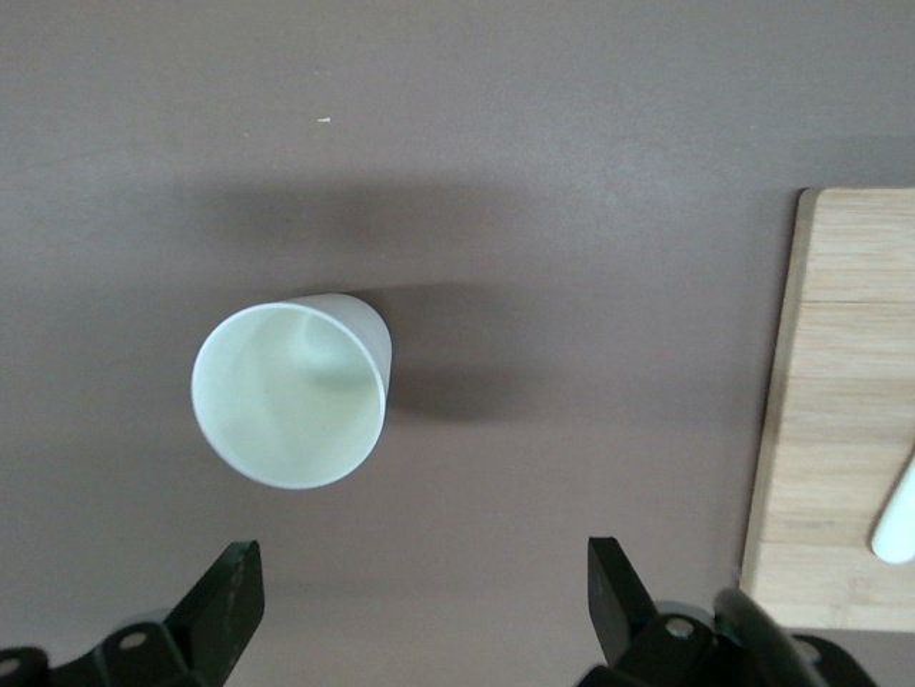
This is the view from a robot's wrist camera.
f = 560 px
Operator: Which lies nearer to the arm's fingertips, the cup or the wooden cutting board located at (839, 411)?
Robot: The cup
